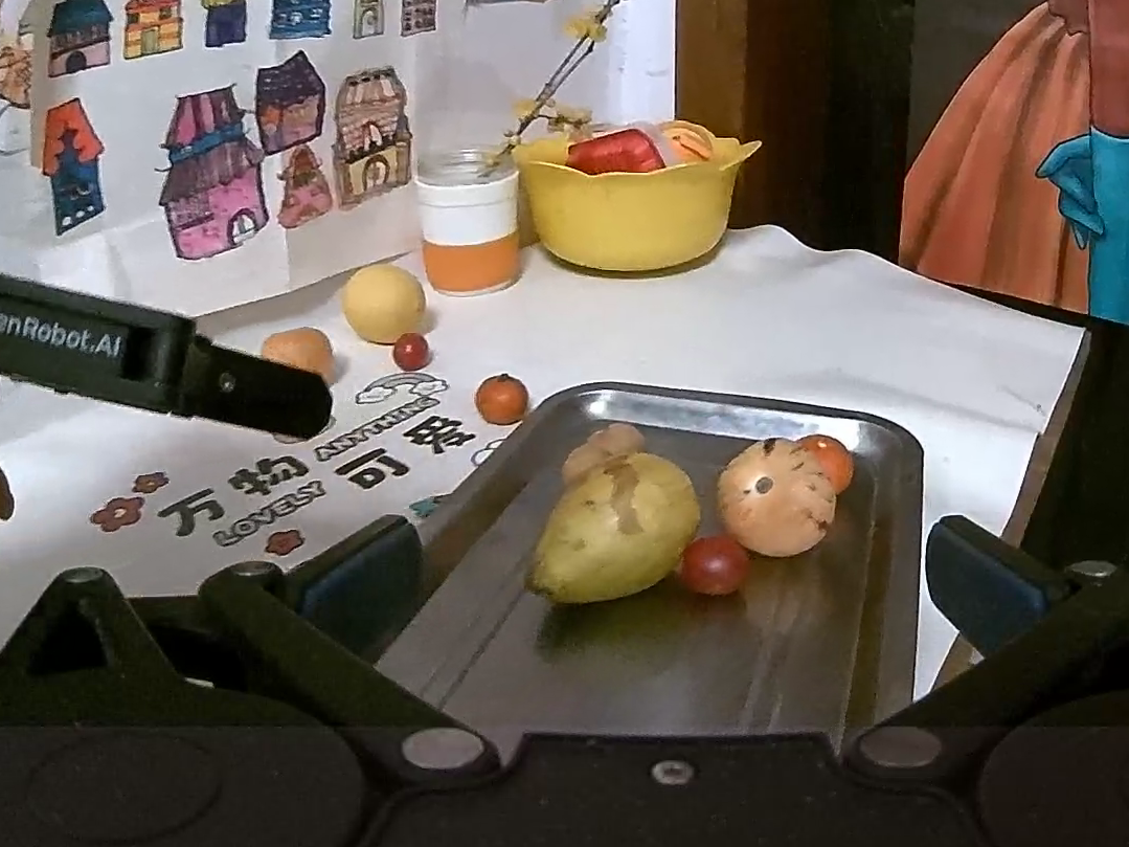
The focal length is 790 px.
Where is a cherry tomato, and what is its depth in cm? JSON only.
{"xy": [713, 566], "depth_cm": 29.8}
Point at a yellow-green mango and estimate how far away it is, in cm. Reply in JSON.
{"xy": [618, 532], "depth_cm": 28.2}
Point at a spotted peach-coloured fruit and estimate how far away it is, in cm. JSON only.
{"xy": [777, 498], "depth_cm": 31.0}
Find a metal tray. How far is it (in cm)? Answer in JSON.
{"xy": [885, 451], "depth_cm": 39.5}
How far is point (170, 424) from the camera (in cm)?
40.9
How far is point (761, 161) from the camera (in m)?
0.80
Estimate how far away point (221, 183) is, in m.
0.46
